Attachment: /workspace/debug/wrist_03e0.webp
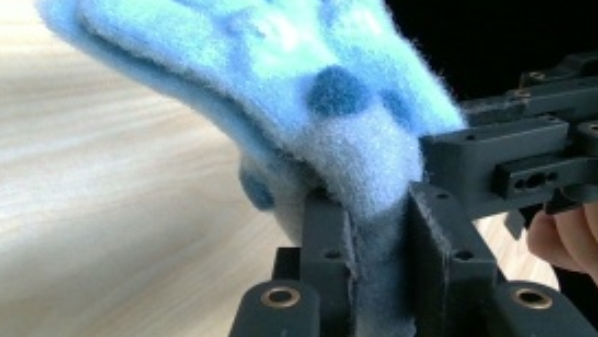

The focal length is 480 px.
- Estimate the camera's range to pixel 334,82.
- 97 mm
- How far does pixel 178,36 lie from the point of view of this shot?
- 94 mm
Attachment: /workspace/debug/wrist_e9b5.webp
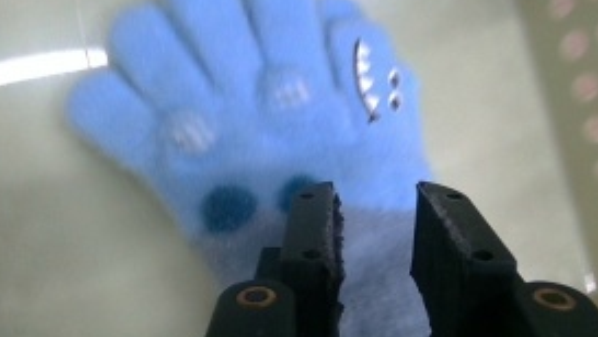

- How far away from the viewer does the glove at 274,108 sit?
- 132 mm
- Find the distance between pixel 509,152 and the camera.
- 174 mm
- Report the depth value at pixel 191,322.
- 145 mm
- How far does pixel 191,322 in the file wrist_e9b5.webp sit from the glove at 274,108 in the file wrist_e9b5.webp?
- 70 mm
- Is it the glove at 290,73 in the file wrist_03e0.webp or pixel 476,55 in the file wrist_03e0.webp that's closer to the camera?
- The glove at 290,73 in the file wrist_03e0.webp
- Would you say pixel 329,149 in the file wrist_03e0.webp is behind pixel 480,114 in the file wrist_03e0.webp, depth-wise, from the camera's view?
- No
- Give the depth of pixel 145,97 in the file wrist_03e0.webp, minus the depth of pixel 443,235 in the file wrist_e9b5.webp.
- 162 mm
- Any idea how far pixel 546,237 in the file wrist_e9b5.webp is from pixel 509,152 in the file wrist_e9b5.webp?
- 36 mm
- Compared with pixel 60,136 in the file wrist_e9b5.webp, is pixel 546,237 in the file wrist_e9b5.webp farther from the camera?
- Yes
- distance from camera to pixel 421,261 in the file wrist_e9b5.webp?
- 98 mm
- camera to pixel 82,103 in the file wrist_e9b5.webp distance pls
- 134 mm
